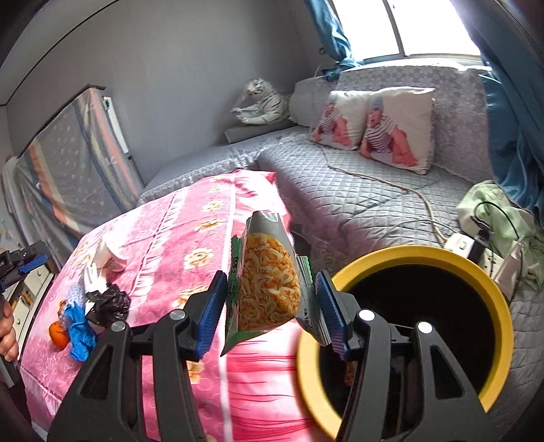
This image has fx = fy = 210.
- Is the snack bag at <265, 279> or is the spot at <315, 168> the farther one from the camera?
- The spot at <315, 168> is the farther one.
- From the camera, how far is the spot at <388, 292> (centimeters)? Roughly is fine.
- About 25 centimeters.
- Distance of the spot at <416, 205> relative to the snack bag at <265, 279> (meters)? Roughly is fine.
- I get 0.57 meters.
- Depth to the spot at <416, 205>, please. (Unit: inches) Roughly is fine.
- The camera is 19 inches from the spot at <416, 205>.
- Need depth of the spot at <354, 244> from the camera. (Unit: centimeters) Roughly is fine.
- The spot at <354, 244> sits about 50 centimeters away.
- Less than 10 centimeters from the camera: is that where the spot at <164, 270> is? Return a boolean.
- false
